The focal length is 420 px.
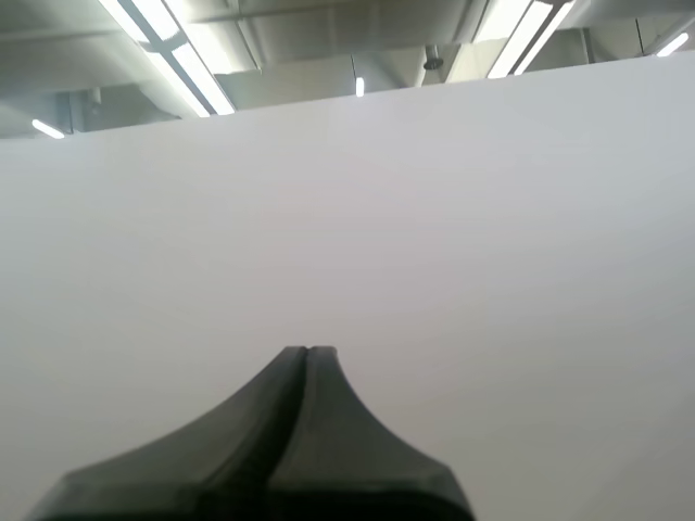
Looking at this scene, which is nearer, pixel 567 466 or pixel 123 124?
pixel 567 466

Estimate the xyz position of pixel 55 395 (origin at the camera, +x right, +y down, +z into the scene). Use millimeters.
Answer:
(-355, 162, 496)

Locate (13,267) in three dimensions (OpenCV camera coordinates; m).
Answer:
(-0.415, 0.010, 0.508)

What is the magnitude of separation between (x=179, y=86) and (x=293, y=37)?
0.72m

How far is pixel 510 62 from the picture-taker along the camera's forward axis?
249.0 cm

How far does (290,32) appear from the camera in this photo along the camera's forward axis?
7.395ft

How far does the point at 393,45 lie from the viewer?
249.0 cm

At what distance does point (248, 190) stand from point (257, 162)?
37 mm

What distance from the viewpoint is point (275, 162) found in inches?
20.34

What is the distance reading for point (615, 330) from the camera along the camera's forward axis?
0.49m

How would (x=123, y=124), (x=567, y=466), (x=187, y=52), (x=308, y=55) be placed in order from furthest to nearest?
(x=123, y=124) > (x=308, y=55) > (x=187, y=52) > (x=567, y=466)

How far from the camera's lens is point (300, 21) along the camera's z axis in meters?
2.17

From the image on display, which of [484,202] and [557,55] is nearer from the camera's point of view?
[484,202]

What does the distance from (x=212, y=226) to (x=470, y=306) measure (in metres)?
0.32

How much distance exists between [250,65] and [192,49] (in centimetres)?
51.4

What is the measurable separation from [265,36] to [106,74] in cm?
101.6

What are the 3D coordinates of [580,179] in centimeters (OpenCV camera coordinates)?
(27.1, -9.6, 50.6)

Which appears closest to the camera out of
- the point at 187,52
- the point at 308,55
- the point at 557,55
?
the point at 187,52

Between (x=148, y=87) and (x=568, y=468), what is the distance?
124.59 inches

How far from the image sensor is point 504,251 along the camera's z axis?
1.641ft

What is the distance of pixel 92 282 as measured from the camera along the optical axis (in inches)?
19.86

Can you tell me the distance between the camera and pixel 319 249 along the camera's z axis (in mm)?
505
